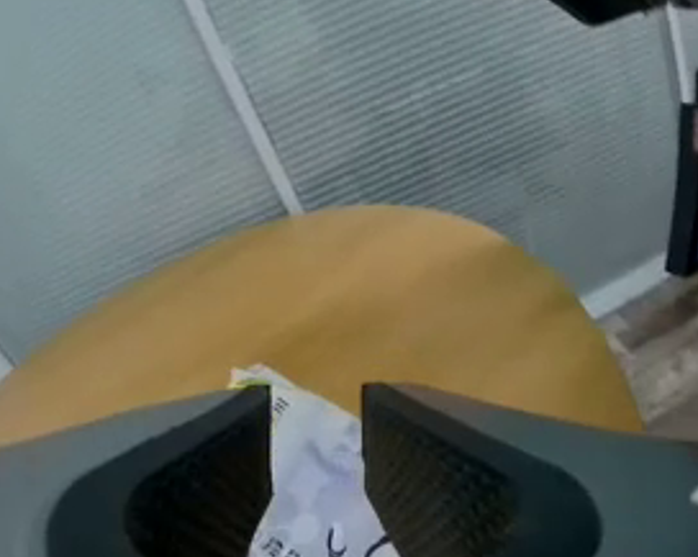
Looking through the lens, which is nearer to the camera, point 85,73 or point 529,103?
point 85,73

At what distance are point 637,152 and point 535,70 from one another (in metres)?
0.430

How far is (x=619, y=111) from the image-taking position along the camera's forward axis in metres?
0.862

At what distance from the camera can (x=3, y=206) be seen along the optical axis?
0.794 meters

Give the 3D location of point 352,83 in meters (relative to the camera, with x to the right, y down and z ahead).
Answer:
(0.013, -0.418, 0.761)

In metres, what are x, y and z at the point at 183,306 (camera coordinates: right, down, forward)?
(-0.269, 0.052, 0.607)

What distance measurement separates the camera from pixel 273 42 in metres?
0.698

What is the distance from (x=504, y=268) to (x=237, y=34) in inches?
27.39

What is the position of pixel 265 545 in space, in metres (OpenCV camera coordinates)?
(-0.050, 0.176, 0.232)

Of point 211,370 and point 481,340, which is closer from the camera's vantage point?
point 481,340

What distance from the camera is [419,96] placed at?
0.792m

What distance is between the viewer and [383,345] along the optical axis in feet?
1.199

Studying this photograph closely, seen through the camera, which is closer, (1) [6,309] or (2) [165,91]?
(2) [165,91]

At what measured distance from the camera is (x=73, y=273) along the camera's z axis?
0.912m

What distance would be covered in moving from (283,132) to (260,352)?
1.808 feet

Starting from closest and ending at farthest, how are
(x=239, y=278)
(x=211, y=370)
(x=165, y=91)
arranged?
(x=211, y=370) → (x=239, y=278) → (x=165, y=91)

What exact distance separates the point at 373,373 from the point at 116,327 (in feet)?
1.740

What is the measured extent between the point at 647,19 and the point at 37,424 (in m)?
1.549

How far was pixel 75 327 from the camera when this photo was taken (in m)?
0.741

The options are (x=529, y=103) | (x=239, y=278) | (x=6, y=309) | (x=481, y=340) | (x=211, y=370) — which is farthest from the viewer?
(x=6, y=309)

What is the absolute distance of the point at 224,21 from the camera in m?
0.662

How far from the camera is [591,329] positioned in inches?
11.21

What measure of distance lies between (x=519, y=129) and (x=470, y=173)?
0.163 m
